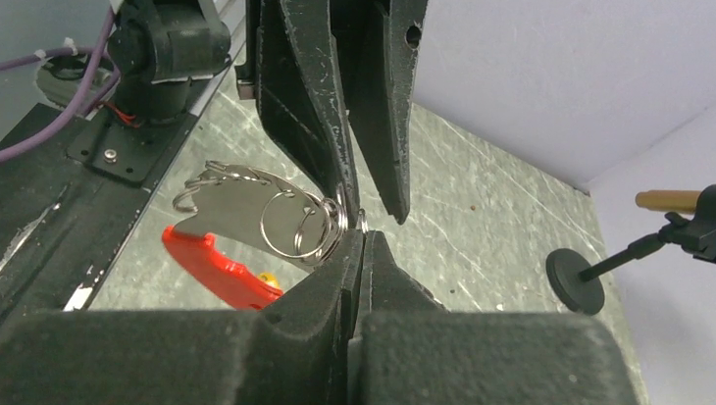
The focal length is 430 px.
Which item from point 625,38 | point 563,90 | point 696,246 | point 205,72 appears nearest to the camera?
point 205,72

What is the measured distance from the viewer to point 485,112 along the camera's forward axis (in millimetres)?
765

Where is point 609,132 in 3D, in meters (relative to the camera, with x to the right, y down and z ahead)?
(0.468, -0.129, 0.760)

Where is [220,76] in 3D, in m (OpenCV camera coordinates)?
(-0.173, -0.158, 0.539)

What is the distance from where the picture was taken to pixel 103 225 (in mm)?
387

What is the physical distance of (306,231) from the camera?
0.515 ft

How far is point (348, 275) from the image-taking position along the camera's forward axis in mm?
103

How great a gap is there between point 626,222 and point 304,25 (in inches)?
31.02

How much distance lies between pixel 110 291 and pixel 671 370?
2.332 feet

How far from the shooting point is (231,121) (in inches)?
20.39

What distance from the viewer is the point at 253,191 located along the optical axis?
0.15m

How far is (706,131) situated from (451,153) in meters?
0.43

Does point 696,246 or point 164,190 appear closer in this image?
point 164,190

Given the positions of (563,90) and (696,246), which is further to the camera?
(563,90)

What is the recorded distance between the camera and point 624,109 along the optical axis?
28.14 inches

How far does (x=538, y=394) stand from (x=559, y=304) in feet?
2.19

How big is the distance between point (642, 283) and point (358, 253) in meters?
0.74

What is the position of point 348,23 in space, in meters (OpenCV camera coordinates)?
(-0.004, -0.080, 0.186)

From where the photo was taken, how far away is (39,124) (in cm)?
40.4

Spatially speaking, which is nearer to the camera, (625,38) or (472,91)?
(625,38)

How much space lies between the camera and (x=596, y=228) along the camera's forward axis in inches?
30.67

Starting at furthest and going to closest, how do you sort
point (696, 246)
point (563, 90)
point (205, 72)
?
point (563, 90)
point (696, 246)
point (205, 72)

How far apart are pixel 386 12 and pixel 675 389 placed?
68.2cm
